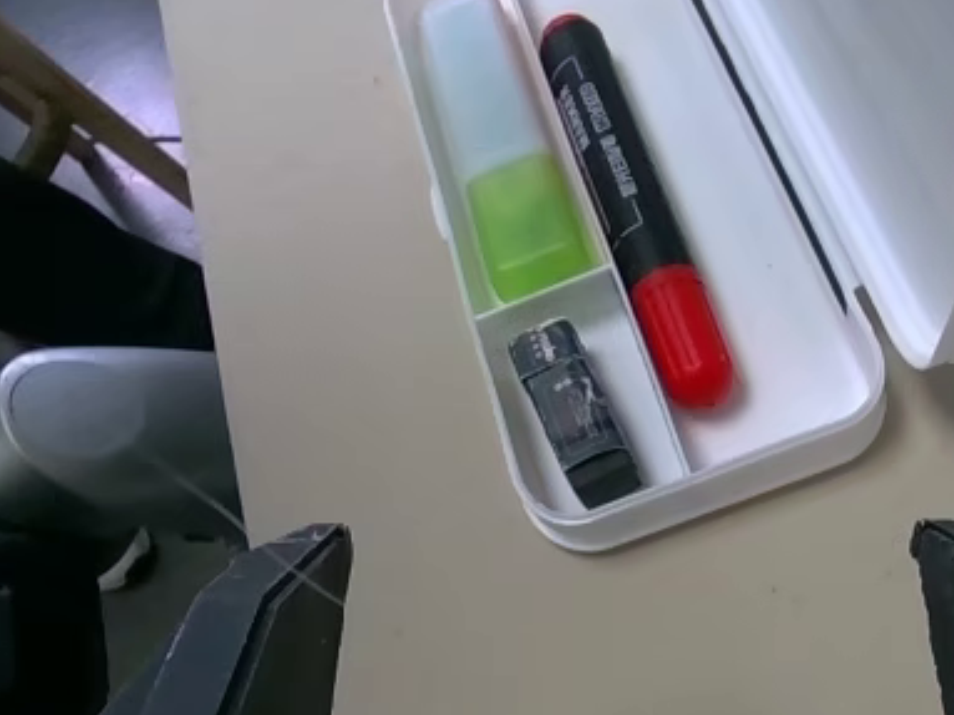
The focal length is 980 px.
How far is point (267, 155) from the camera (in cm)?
30.7
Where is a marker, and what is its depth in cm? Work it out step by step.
Location: (658, 272)
Endpoints: (603, 224), (666, 200)
Apparent size = sqrt((666 - 603)^2 + (224 - 200)^2) = 67 px
Actual size ≈ 1.6 cm
Depth = focal length * actual size / apparent size = 980 * 1.6 / 67 = 23.4 cm
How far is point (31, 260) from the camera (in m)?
1.016
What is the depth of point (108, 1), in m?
1.641
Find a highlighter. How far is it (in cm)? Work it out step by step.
Location: (531, 235)
Endpoints: (452, 156), (544, 126)
Apparent size = sqrt((544 - 452)^2 + (156 - 126)^2) = 97 px
Actual size ≈ 2.7 cm
Depth = focal length * actual size / apparent size = 980 * 2.7 / 97 = 27.3 cm
